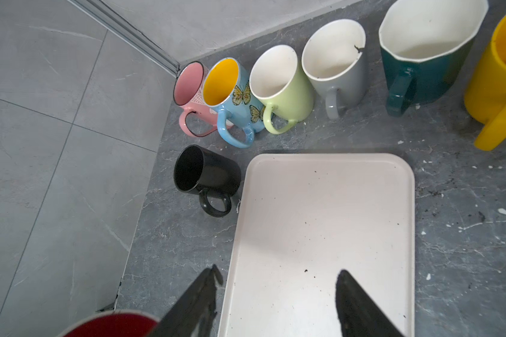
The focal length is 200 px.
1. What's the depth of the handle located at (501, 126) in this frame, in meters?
0.176 m.
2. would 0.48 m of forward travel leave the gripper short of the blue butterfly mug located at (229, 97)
No.
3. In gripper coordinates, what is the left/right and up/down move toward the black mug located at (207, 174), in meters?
0.110 m to the left and 0.081 m down.
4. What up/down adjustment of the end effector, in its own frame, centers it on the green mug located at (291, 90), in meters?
0.044 m up.
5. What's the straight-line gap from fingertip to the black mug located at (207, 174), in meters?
0.270 m.
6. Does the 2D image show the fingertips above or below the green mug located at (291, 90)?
Below.
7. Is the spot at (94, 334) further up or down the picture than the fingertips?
Down.
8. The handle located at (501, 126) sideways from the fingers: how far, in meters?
0.199 m to the right.
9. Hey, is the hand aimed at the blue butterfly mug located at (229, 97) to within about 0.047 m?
No.
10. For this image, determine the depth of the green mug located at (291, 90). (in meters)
0.285 m.
